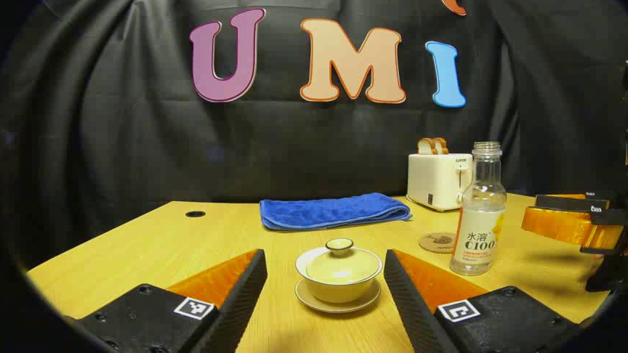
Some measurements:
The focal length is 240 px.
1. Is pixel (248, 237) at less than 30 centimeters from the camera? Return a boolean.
false
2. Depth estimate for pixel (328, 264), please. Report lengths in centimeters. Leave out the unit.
20.2
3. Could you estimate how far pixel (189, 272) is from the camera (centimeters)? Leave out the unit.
25.7
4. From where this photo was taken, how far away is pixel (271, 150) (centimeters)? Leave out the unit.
66.3
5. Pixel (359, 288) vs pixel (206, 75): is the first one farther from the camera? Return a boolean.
false
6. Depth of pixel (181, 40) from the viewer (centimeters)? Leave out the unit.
52.0
